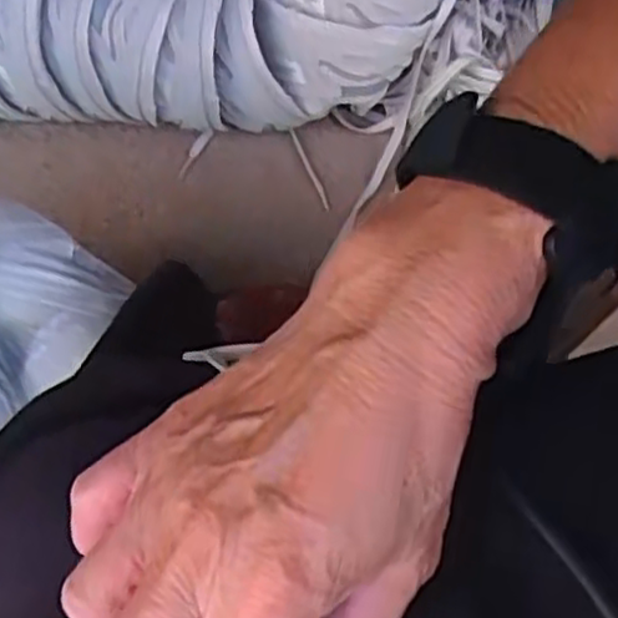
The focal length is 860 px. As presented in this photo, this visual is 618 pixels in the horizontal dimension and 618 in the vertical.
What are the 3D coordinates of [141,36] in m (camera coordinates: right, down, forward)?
(-0.115, -0.187, 0.583)

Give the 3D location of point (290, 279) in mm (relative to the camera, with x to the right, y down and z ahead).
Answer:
(-14, -22, 645)

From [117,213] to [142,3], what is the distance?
0.553 feet

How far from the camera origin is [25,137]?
683 millimetres

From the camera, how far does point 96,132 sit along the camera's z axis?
0.690m

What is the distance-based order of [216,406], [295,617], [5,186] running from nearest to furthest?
[295,617], [216,406], [5,186]

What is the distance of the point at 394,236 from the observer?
229 mm

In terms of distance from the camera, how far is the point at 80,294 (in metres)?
0.466

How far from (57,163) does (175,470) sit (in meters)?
0.512

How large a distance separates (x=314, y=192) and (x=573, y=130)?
46.1cm

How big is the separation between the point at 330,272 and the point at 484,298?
42 mm

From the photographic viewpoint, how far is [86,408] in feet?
1.004

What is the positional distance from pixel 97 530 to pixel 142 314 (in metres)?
0.170

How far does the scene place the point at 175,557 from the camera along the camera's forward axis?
8.19 inches

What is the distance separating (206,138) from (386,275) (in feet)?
1.542

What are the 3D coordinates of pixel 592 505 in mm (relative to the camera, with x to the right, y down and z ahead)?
(94, 65, 291)

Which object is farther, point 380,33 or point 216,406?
point 380,33

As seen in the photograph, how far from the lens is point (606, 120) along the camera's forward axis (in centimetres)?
23.0

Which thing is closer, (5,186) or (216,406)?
(216,406)

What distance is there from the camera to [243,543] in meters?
0.204

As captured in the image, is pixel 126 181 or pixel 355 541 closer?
pixel 355 541

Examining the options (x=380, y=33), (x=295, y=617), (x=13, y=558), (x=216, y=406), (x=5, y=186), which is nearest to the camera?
(x=295, y=617)

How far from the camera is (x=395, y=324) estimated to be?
0.217 metres
